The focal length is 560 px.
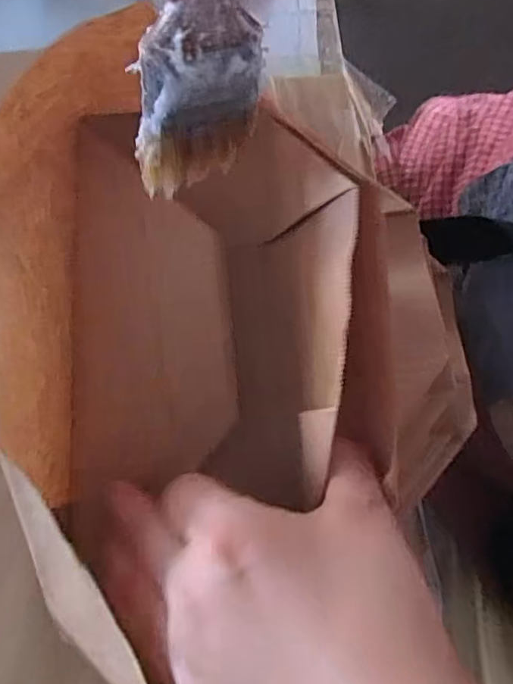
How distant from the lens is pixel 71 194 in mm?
290

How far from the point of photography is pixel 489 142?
0.40 meters

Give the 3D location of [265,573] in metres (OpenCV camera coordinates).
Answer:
(0.002, 0.066, 0.194)

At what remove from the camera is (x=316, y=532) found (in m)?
0.21

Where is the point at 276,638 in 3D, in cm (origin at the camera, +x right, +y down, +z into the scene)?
(0.5, 8.1, 18.8)

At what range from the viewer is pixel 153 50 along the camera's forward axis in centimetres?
17.2

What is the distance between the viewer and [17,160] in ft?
0.82

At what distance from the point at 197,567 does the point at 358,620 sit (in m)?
0.05

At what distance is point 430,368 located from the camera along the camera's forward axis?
11.35 inches

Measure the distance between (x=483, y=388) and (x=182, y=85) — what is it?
255mm

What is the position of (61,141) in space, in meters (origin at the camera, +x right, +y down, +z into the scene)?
(-0.108, -0.114, 0.287)

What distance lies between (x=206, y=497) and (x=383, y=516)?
0.205 feet

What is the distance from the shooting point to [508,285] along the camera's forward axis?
0.33 metres

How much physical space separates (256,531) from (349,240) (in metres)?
0.11

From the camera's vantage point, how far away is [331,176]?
0.23 metres

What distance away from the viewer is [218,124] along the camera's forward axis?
208 mm

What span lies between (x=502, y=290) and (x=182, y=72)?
23.2cm
